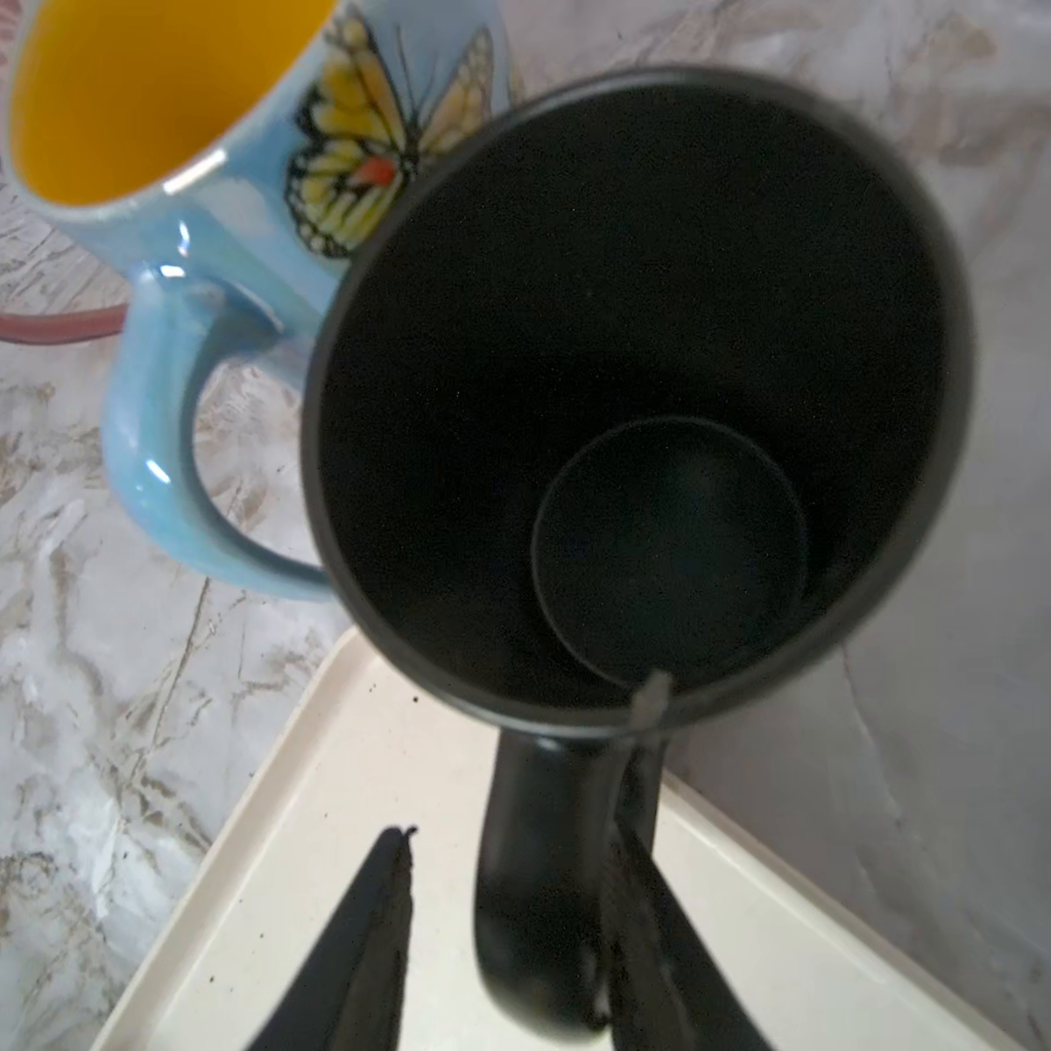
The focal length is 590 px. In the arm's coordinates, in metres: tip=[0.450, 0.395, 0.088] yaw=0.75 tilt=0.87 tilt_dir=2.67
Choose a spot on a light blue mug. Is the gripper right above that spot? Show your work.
Light blue mug: at (235, 238)
Going straight down, the gripper lands at: (498, 857)
Offset right in the picture ≈ -0.023 m
Offset up in the picture ≈ 0.083 m
Picture right, in the arm's axes = (cos(yaw), sin(yaw)) = (cos(0.75), sin(0.75)) = (0.732, 0.682)
Picture up, in the arm's axes = (-sin(yaw), cos(yaw)) = (-0.682, 0.732)
Move = offset right × picture right + offset up × picture up = -0.023 × (0.732, 0.682) + 0.083 × (-0.682, 0.732) = (-0.073, 0.045) m
Goal = tip + move = (0.450, 0.395) + (-0.073, 0.045) = (0.377, 0.440) m
Distance to move = √((-0.073)² + 0.045²) = 0.086 m
Lined up (within 0.02 m)? 0.086 ≥ 0.02, so no
